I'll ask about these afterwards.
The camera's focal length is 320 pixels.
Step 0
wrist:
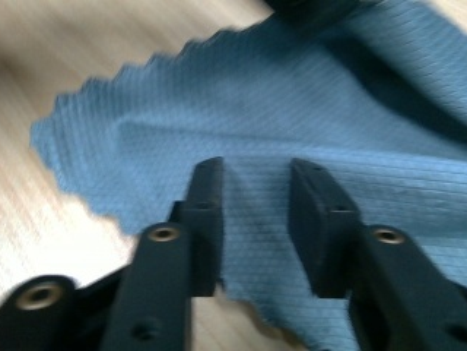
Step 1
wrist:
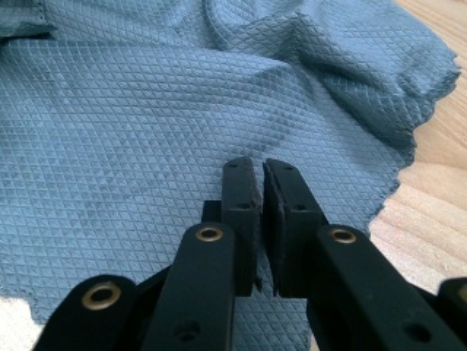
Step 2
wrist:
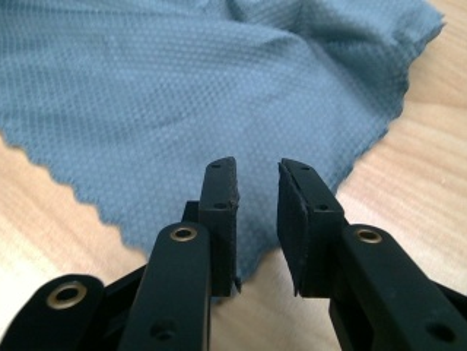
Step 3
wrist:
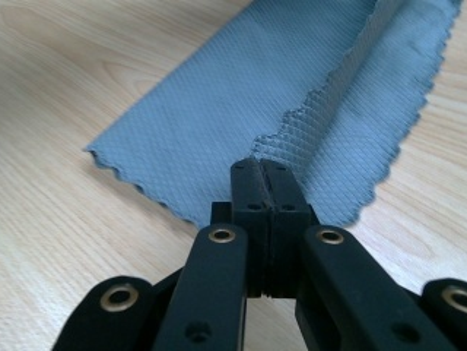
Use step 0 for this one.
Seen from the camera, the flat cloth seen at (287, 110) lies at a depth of 11.2 cm.
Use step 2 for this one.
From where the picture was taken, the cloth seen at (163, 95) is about 14.5 cm away.
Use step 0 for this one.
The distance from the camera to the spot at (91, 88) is 13.6 cm.
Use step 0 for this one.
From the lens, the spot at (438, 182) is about 8.6 cm away.
